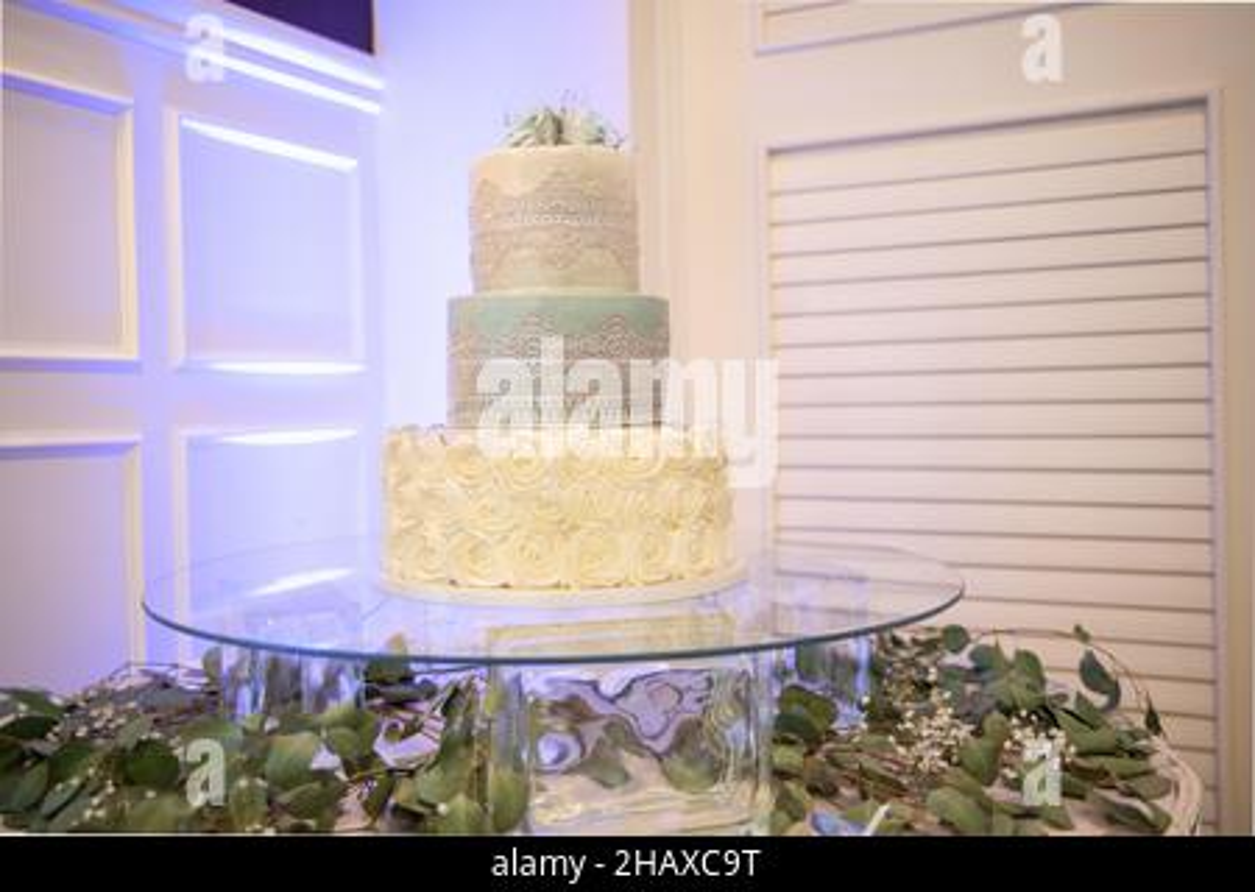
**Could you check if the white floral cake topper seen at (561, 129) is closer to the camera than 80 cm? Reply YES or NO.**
NO

